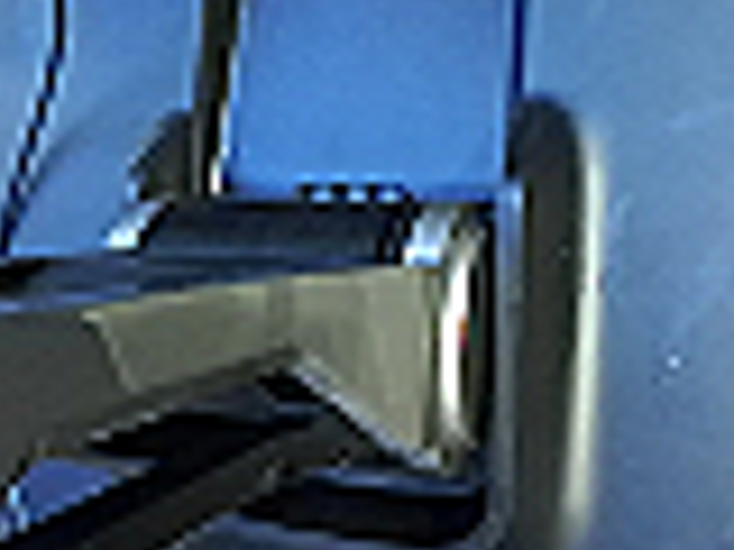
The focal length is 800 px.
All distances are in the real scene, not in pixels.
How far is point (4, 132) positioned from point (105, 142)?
0.088 m

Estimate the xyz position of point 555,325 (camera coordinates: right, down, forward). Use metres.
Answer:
(0.091, 0.024, 0.401)

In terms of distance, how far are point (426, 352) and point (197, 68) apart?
25.6 centimetres

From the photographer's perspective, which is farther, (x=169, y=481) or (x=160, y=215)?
(x=160, y=215)

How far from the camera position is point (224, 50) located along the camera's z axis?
0.504 meters

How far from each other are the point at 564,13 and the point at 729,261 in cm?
14.6

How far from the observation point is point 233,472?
0.807 ft

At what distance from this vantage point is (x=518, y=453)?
1.311ft

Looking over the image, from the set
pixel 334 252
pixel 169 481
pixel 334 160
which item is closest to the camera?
pixel 169 481

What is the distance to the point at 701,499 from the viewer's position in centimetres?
38.2

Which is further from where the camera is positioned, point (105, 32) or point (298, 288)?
point (105, 32)

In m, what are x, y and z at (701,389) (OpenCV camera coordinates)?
(0.154, 0.053, 0.384)

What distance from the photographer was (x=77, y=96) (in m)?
0.519

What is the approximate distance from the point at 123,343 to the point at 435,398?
194 mm

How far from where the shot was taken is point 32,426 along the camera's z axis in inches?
6.10

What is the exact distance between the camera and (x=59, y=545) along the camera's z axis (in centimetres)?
18.3

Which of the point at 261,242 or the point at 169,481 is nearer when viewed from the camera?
the point at 169,481

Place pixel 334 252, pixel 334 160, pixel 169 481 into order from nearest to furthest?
pixel 169 481, pixel 334 252, pixel 334 160

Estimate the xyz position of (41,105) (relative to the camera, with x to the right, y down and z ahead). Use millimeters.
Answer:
(-221, -115, 525)

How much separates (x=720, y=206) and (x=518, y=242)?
95mm

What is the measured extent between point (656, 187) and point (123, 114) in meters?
0.322

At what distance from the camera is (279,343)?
250mm

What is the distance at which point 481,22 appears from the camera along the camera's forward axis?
18.21 inches
